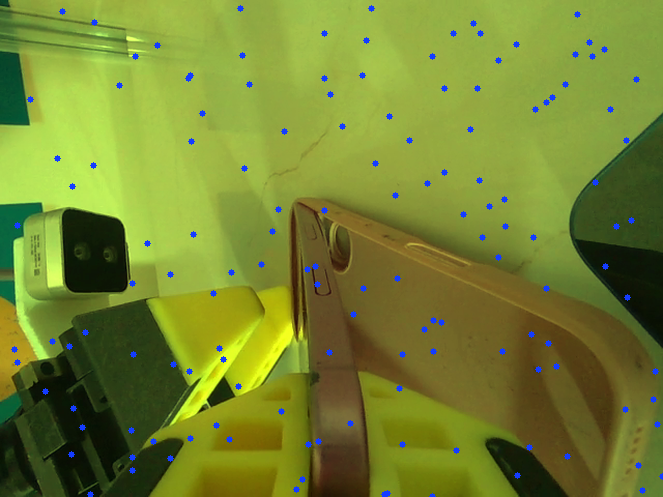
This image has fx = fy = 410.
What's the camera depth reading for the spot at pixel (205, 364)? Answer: 14.3 cm
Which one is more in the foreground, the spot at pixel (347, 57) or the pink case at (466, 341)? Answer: the pink case at (466, 341)
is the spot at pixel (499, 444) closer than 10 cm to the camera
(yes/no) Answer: yes
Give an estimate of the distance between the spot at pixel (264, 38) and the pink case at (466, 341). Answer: 18.9 cm
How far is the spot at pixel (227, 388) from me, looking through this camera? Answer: 20.7 cm
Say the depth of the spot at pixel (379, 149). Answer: 14.9 cm
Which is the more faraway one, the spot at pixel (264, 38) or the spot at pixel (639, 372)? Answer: the spot at pixel (264, 38)
